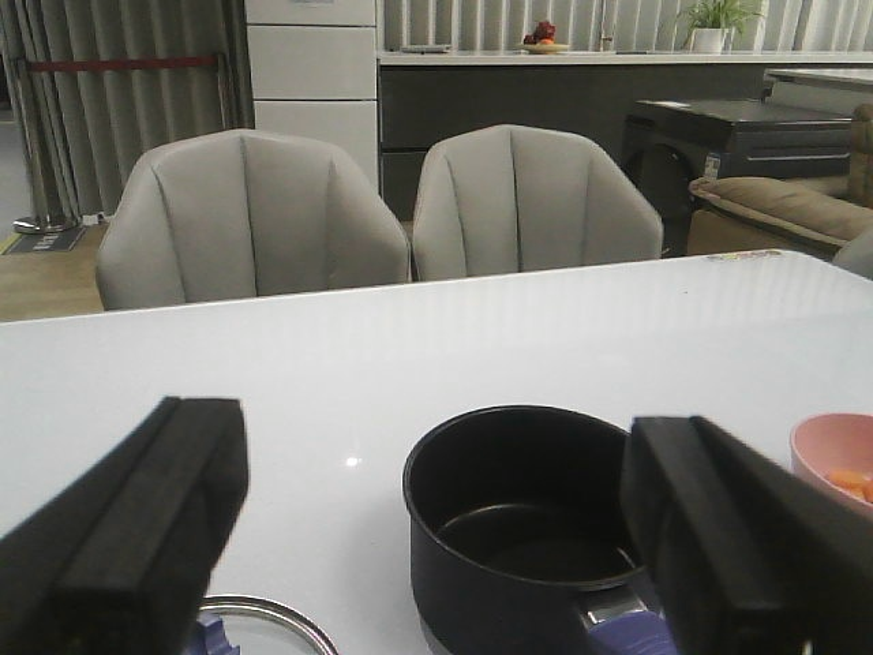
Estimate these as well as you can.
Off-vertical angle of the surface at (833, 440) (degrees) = 24
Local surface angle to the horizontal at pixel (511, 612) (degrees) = 86
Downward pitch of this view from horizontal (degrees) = 25
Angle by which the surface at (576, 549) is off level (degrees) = 3
